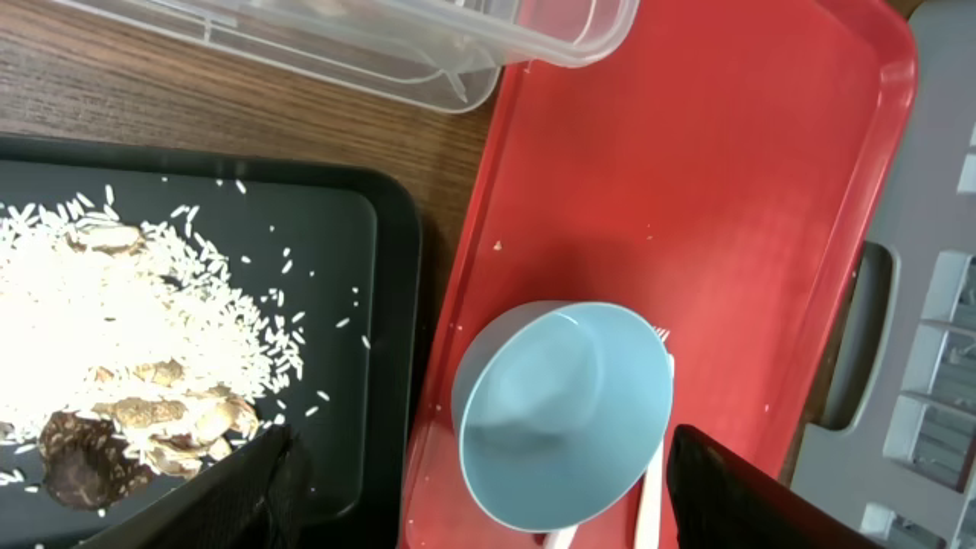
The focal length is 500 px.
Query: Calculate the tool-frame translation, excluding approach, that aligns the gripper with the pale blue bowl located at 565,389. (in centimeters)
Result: 4.4 cm right / 11.2 cm down
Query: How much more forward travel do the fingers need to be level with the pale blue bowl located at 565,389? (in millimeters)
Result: about 156 mm
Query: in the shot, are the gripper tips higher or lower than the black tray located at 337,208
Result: lower
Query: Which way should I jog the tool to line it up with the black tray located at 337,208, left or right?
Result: left
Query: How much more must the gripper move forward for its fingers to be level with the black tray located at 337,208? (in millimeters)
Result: about 139 mm
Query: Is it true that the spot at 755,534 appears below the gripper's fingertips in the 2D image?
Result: yes
